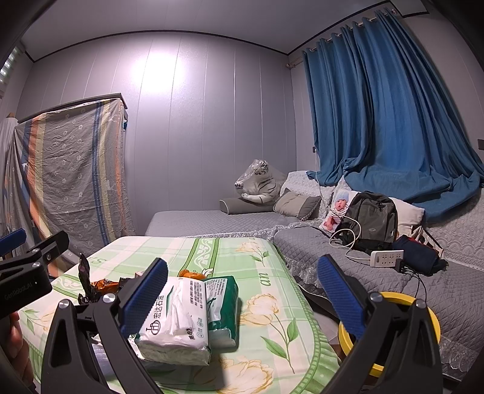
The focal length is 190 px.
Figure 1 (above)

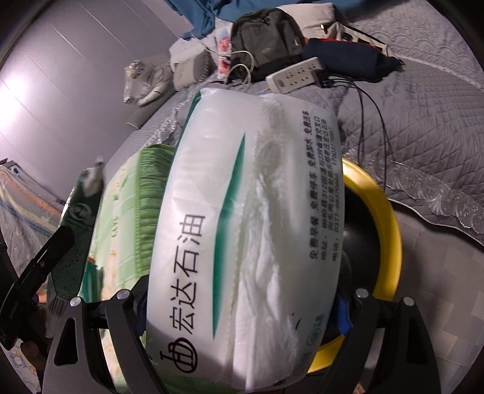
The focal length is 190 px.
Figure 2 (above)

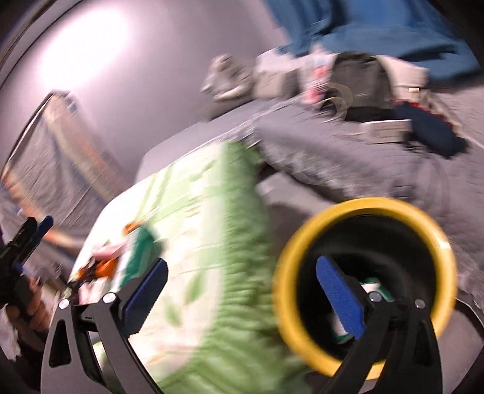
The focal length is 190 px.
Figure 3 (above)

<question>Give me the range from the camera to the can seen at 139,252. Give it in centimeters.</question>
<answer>30 cm</answer>
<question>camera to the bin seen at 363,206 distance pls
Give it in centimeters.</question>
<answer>26 cm</answer>
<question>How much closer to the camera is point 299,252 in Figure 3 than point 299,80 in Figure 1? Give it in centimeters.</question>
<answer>201 cm</answer>
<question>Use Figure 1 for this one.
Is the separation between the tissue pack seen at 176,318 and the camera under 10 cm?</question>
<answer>no</answer>
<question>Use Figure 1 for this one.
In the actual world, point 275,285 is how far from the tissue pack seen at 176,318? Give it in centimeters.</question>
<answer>29 cm</answer>
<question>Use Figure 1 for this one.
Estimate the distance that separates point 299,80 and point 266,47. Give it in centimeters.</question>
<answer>82 cm</answer>
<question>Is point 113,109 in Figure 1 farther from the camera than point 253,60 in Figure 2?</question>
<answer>yes</answer>
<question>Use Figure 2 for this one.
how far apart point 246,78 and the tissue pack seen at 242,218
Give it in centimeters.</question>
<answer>82 cm</answer>
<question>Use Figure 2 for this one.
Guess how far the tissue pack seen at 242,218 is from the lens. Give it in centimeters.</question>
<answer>7 cm</answer>
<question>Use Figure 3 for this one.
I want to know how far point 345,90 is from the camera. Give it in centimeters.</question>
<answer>69 cm</answer>
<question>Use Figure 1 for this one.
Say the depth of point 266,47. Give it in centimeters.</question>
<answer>218 cm</answer>
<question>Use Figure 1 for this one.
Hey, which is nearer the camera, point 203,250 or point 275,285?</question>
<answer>point 275,285</answer>
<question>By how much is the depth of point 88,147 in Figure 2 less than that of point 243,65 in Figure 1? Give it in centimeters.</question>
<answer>71 cm</answer>
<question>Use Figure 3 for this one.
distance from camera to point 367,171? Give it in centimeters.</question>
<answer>51 cm</answer>
